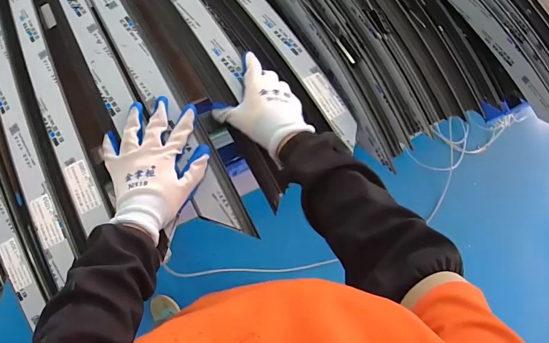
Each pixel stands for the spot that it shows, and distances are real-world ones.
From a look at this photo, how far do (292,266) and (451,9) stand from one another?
1173mm

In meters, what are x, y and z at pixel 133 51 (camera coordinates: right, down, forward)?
(-0.194, -0.180, 0.494)

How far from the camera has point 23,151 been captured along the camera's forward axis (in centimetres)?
43.4

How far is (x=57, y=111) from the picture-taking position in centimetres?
45.5

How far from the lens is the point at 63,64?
0.533 m

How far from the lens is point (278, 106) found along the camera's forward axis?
1.547ft

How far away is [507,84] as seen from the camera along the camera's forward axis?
639 mm

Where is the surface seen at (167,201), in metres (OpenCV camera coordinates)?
(-0.125, 0.035, 0.422)

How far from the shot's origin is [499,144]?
5.621 feet

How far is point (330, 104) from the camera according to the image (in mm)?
531

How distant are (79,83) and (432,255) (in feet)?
1.769

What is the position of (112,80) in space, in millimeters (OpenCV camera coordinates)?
(-219, -135, 478)

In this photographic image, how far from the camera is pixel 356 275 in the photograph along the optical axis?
35.0 centimetres

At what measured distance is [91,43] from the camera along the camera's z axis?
487 mm
